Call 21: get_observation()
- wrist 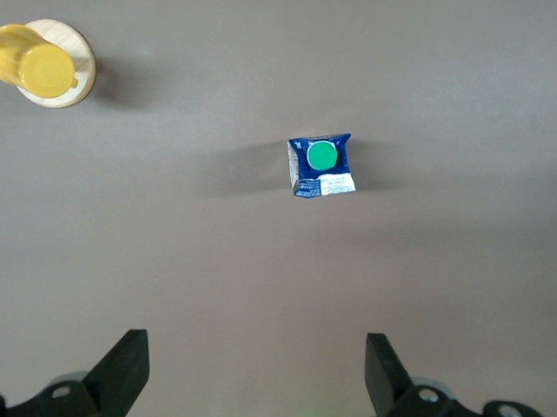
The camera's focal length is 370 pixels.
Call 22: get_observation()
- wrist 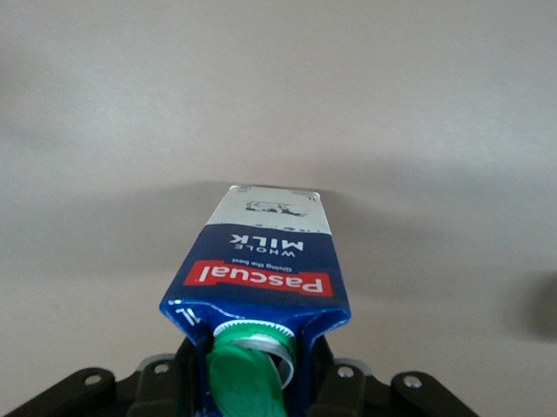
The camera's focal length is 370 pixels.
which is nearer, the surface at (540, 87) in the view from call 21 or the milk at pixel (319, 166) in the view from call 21 the milk at pixel (319, 166) in the view from call 21
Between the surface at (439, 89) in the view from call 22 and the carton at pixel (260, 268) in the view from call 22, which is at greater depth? the surface at (439, 89) in the view from call 22
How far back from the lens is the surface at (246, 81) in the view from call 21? 59.1 centimeters
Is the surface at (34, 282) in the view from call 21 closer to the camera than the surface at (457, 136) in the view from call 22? nope
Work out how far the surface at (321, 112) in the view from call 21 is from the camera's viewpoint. 59.8 centimeters
